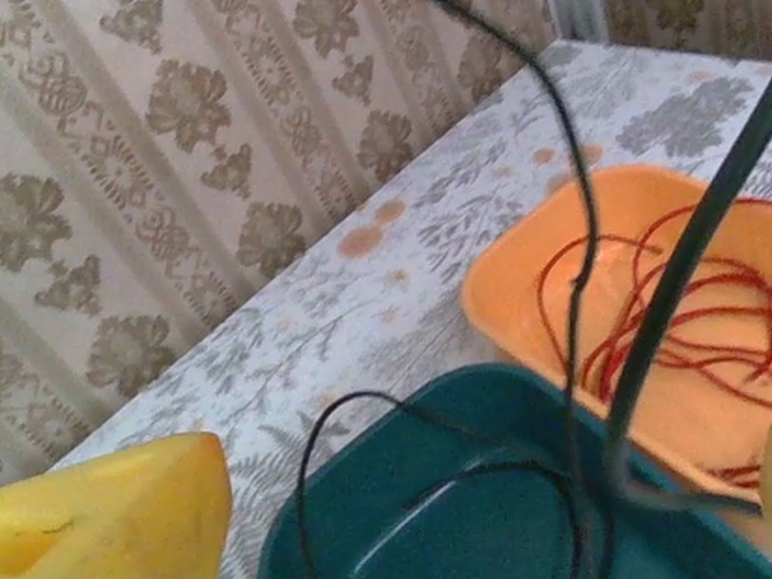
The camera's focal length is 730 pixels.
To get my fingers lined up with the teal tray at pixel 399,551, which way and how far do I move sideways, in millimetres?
45 mm left
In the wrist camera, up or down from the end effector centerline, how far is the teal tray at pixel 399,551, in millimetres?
263 mm down
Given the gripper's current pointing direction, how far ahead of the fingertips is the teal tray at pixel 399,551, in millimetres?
192 mm
